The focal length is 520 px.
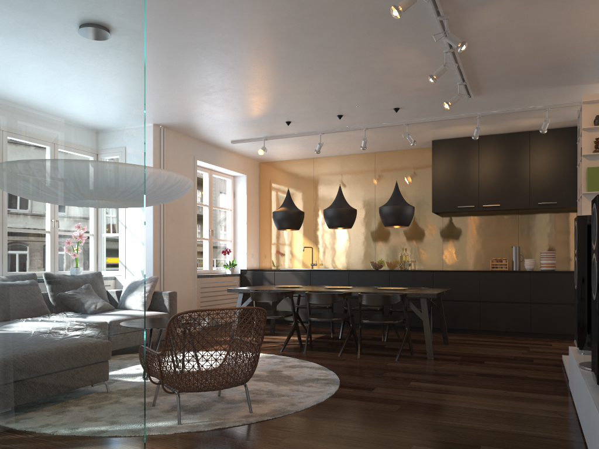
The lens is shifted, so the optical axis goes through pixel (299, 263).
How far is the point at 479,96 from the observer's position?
557 centimetres

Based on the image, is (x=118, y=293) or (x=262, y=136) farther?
(x=262, y=136)

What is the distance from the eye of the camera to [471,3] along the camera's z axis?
358 centimetres

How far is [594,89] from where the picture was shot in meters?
5.37

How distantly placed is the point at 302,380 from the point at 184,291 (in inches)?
136

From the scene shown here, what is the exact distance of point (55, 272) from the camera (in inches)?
101

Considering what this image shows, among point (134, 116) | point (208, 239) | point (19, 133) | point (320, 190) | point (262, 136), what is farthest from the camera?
point (320, 190)

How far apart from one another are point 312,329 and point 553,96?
4.34m

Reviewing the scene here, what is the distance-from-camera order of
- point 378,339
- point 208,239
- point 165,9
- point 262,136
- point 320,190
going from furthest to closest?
point 320,190
point 208,239
point 262,136
point 378,339
point 165,9

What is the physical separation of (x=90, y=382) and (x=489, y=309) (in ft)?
19.0

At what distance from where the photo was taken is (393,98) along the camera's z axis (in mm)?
5653

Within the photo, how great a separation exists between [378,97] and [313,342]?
298cm

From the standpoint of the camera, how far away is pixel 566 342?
6.41 metres

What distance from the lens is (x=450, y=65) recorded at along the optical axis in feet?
15.5

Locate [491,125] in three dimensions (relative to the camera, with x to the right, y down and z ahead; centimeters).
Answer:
(252, -180, 678)

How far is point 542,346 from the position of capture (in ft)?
20.1

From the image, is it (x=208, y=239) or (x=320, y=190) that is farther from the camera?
(x=320, y=190)

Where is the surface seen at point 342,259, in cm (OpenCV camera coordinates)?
(72, -7, 862)

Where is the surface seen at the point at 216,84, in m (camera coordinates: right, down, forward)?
(-0.83, -1.80, 5.21)

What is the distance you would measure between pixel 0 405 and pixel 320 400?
1988 millimetres

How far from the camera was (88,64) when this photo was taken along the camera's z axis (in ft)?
8.11

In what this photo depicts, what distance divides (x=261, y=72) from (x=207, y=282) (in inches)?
156

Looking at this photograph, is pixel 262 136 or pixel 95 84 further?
pixel 262 136
